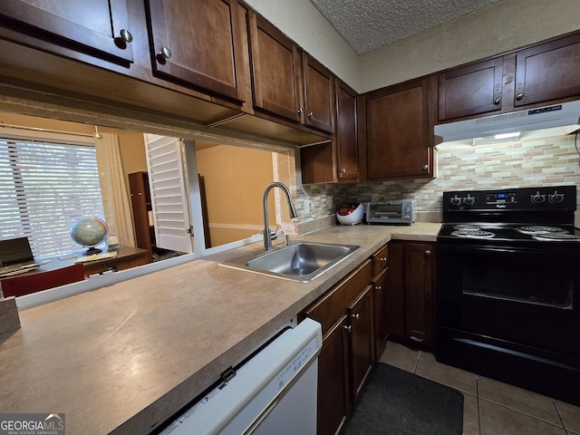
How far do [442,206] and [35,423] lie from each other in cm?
248

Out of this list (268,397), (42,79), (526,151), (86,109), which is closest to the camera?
(268,397)

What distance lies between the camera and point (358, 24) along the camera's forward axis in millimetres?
1805

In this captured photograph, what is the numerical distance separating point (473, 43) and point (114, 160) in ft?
11.5

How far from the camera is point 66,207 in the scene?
196cm

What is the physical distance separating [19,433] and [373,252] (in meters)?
1.46

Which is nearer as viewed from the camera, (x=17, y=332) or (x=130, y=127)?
(x=17, y=332)

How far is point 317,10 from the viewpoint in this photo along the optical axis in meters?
1.64

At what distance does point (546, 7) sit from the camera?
152 centimetres

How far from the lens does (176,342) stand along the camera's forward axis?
0.57m

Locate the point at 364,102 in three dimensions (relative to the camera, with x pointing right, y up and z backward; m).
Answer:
(0.68, 1.04, -2.15)

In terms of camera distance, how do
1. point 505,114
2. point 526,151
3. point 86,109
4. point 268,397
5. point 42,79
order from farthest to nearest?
point 526,151
point 505,114
point 86,109
point 42,79
point 268,397

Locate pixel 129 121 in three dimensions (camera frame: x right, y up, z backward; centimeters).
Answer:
(-68, 40, -100)

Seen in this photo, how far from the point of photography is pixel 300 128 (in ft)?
4.70

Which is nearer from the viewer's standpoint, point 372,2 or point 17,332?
point 17,332

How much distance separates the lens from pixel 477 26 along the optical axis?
5.63 ft

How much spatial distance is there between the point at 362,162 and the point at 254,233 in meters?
1.56

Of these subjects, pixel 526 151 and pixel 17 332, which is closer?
pixel 17 332

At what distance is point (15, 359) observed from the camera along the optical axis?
21.2 inches

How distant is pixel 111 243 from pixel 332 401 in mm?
2354

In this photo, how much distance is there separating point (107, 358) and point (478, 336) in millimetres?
1966

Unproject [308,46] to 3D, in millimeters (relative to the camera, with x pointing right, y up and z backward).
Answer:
(120, 1107, -1533)

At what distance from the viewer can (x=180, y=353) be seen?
528mm
